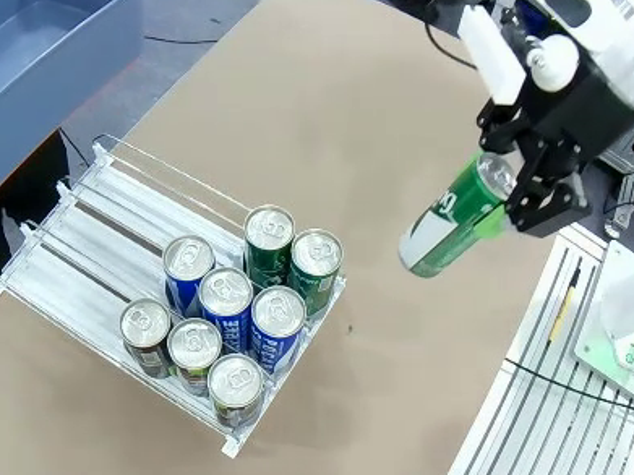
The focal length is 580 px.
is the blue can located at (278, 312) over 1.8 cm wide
Yes.

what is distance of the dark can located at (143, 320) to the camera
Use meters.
0.561 m.

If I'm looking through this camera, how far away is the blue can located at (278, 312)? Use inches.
21.5 in.

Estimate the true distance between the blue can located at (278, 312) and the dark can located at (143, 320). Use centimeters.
13.1 cm.

